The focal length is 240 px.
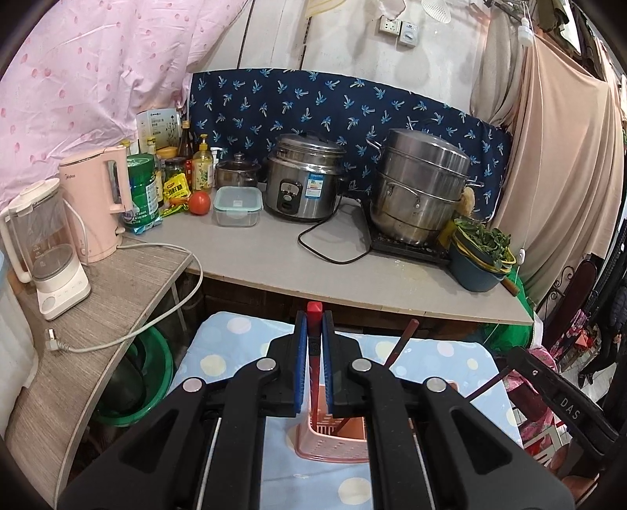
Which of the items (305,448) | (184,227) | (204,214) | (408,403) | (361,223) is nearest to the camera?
(408,403)

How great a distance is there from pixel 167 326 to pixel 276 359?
0.66 m

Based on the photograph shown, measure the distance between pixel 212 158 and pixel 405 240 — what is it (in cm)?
73.6

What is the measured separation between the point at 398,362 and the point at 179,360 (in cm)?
58.8

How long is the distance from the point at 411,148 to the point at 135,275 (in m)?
0.73

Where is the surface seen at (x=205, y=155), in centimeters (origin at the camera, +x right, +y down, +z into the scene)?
(-40.1, -36.6, 77.2)

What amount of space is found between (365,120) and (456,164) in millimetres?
438

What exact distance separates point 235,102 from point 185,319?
84.5cm

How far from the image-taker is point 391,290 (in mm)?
570

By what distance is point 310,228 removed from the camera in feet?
2.46

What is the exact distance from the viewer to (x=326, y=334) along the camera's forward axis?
105 millimetres

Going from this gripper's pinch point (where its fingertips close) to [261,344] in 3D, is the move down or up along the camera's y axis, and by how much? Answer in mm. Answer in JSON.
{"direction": "down", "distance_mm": 133}

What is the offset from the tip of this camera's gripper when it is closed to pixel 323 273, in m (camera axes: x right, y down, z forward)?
(0.021, 0.011, 0.447)

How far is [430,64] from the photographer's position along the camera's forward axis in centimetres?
73.7

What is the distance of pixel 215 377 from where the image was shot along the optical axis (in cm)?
34.0

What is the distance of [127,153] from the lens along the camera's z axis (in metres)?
0.57

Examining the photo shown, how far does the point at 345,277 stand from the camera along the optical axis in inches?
22.85

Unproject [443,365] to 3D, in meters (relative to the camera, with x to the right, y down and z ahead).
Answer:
(0.277, 0.237, 0.424)

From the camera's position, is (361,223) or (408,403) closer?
(408,403)

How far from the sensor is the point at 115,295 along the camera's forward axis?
340mm

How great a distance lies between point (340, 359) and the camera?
0.280 feet

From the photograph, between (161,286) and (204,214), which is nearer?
(161,286)

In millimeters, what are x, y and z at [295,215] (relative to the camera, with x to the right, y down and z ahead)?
(-59, -121, 741)

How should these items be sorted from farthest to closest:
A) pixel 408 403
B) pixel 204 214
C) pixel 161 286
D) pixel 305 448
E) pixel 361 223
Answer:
pixel 361 223
pixel 204 214
pixel 161 286
pixel 305 448
pixel 408 403

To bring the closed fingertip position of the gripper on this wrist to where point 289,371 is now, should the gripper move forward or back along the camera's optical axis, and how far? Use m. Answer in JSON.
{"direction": "back", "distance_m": 0.051}

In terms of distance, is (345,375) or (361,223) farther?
(361,223)

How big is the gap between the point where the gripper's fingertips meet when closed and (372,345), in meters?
0.38
